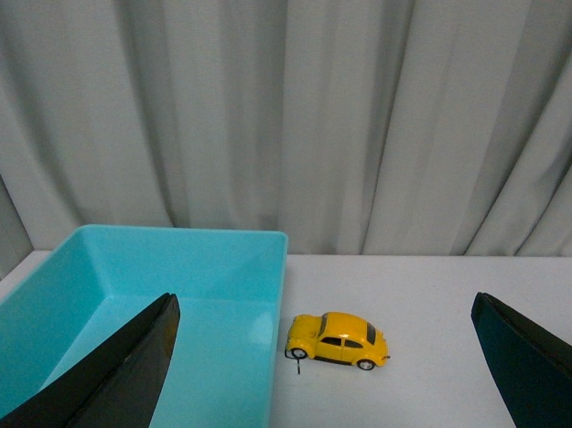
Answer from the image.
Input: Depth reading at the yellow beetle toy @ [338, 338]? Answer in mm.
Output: 368
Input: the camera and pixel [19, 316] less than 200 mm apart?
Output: No.
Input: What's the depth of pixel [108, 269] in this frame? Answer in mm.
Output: 445
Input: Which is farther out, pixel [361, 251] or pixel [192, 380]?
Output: pixel [361, 251]
